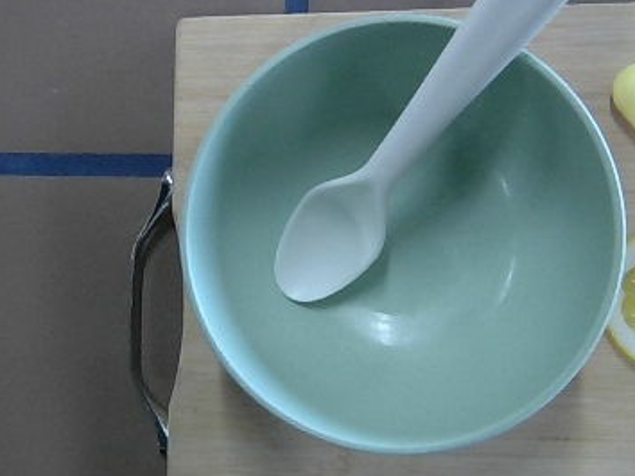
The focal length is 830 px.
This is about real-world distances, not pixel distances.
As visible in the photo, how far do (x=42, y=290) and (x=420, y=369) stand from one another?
170 mm

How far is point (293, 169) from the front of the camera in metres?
0.301

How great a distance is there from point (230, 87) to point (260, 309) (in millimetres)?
98

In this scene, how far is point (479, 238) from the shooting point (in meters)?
0.303

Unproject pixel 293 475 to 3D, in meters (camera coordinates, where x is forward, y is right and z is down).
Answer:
(0.329, -0.010, 0.093)

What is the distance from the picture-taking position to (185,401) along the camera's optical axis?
33.3 cm

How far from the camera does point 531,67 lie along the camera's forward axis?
258 mm

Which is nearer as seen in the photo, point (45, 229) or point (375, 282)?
point (375, 282)

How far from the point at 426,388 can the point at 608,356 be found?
0.087 meters

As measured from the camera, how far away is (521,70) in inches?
10.29

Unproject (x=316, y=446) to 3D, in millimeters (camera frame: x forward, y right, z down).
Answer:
(329, -1, 82)

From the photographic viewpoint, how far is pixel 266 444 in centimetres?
33.0

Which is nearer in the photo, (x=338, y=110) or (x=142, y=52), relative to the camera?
(x=338, y=110)

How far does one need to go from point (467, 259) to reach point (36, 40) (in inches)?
8.26

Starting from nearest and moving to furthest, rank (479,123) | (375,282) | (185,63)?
(479,123)
(375,282)
(185,63)

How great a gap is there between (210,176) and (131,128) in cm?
9.8

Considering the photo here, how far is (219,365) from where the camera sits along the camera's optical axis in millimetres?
332

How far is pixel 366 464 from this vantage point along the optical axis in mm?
328

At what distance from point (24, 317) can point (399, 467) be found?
0.171 meters

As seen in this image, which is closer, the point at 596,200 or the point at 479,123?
the point at 596,200

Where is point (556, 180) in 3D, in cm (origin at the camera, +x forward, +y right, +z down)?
(27.6, 7.8, -1.9)

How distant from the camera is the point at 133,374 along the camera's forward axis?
351 mm

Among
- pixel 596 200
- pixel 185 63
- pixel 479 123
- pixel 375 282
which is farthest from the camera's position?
pixel 185 63
